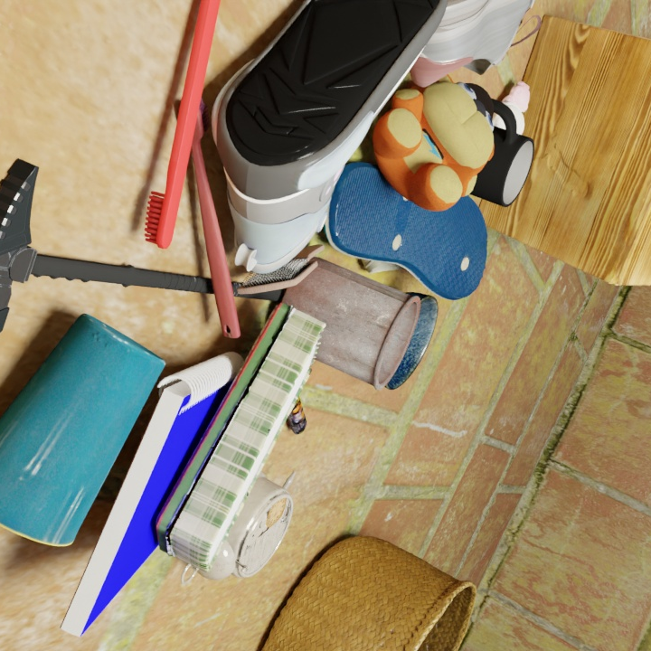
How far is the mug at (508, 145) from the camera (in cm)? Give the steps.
Edges: (499, 101), (504, 206)
Actual size across the view ≈ 11.5 cm
Apparent size = sqrt((504 - 499)^2 + (206 - 101)^2) = 105 px
Focal length ≈ 830 px
Depth = focal length * actual size / apparent size = 830 * 11.5 / 105 = 90.9 cm
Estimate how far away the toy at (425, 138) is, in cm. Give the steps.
Edges: (436, 82), (436, 211)
Actual size across the view ≈ 12.0 cm
Apparent size = 211 - 82 = 129 px
Depth = focal length * actual size / apparent size = 830 * 12.0 / 129 = 77.2 cm
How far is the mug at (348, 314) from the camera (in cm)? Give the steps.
Edges: (282, 297), (407, 347)
Actual size across the view ≈ 12.4 cm
Apparent size = sqrt((407 - 282)^2 + (347 - 297)^2) = 135 px
Depth = focal length * actual size / apparent size = 830 * 12.4 / 135 = 76.2 cm
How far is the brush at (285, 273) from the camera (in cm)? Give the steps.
Edges: (236, 293), (323, 250)
Actual size across the view ≈ 8.0 cm
Apparent size = sqrt((323 - 236)^2 + (293 - 250)^2) = 97 px
Depth = focal length * actual size / apparent size = 830 * 8.0 / 97 = 68.5 cm
